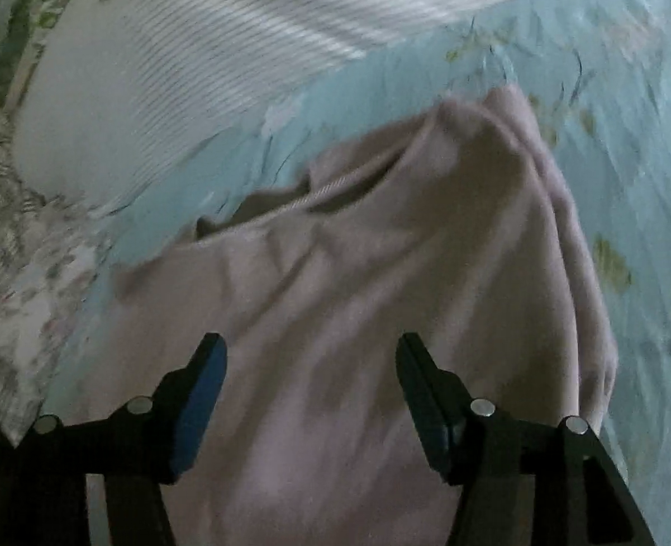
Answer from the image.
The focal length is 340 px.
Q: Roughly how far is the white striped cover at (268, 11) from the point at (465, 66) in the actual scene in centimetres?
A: 24.1 centimeters
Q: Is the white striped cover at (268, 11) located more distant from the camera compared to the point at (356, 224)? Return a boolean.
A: true
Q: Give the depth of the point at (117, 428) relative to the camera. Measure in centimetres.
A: 6.5 centimeters
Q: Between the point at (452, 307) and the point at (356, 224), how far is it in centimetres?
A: 9.1 centimeters
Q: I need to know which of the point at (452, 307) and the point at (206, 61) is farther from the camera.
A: the point at (206, 61)
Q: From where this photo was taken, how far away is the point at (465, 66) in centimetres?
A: 23.9 centimeters
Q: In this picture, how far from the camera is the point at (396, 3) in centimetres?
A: 30.2 centimeters
